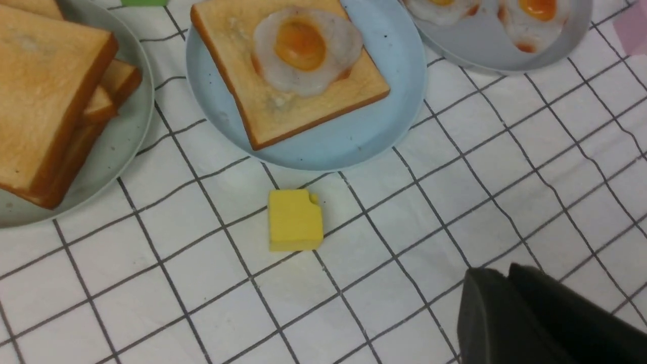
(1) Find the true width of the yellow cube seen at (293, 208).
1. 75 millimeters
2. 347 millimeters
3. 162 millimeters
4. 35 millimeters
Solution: 4
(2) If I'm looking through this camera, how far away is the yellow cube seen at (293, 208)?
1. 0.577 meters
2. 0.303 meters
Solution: 2
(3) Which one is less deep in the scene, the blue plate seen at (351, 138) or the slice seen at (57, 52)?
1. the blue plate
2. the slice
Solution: 2
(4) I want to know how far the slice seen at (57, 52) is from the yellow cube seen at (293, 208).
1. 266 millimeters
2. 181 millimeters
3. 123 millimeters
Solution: 2
